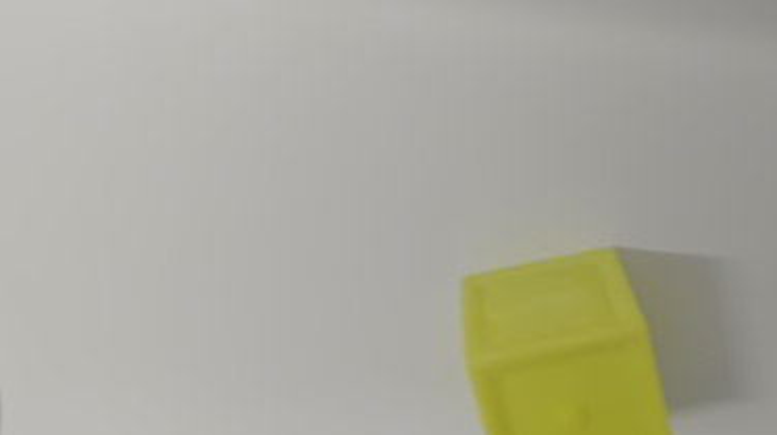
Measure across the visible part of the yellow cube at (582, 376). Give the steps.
Physical span ~ 5.2 cm
Edges: (479, 400), (653, 361)
Apparent span = sqrt((653 - 479)**2 + (400 - 361)**2) = 178 px
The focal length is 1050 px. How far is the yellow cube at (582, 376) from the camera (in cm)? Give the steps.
Distance = focal length * physical span / apparent span = 1050 * 5.2 / 178 = 30.7 cm
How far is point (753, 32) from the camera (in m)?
0.34
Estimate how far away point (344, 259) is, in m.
0.36
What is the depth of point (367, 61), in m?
0.34
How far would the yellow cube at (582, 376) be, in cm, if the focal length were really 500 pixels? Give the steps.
Distance = focal length * physical span / apparent span = 500 * 5.2 / 178 = 14.6 cm
